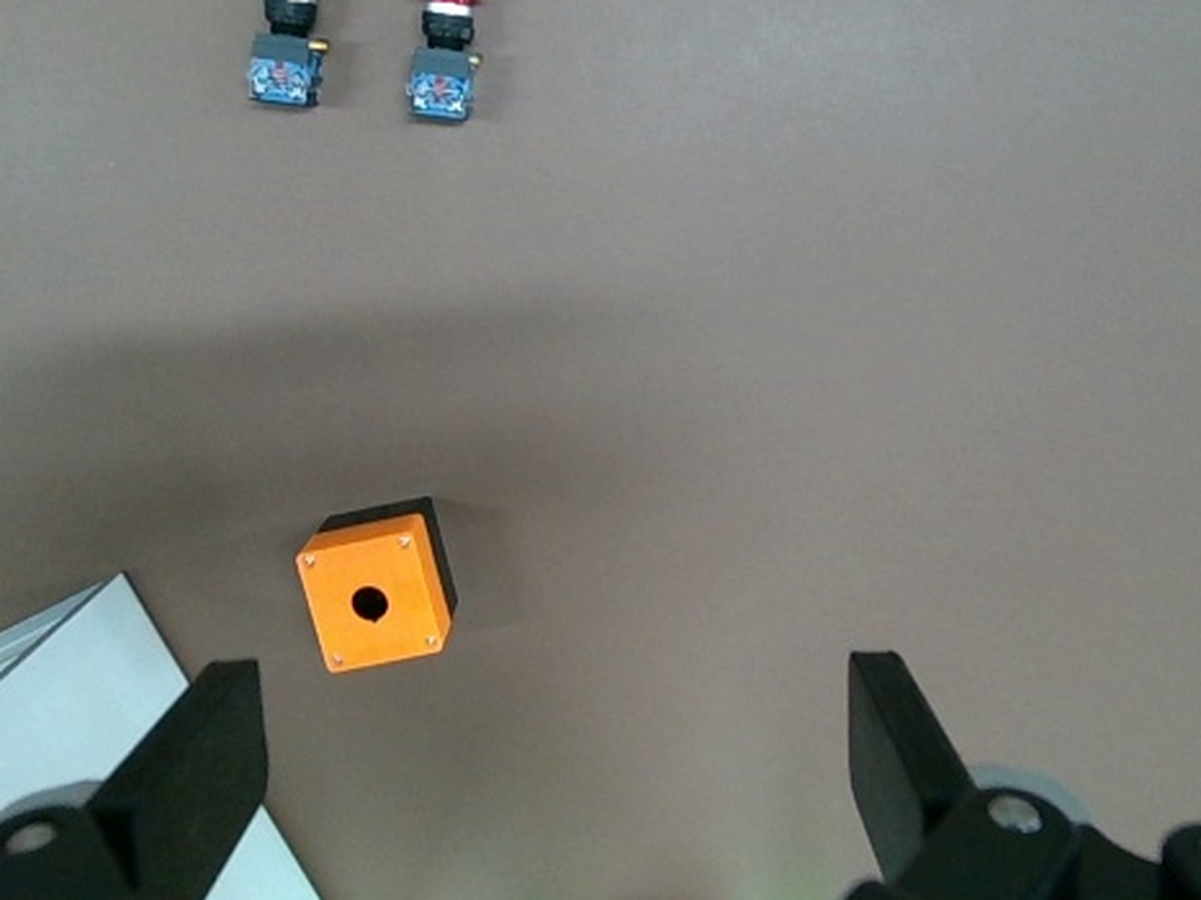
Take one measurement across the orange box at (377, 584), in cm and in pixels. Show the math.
Actual size ≈ 9.3 cm
Edges: (359, 512), (396, 660)
Size in the image = √((396 − 359)² + (660 − 512)²) = 153 px
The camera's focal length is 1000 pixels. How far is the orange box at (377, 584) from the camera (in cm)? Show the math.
Depth = focal length × actual size / size in the image = 1000 × 9.3 / 153 = 60.8 cm
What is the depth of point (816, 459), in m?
0.64
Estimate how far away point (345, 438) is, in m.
0.64
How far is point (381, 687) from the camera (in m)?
0.67
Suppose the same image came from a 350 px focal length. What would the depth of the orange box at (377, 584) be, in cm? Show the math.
Depth = focal length × actual size / size in the image = 350 × 9.3 / 153 = 21.3 cm
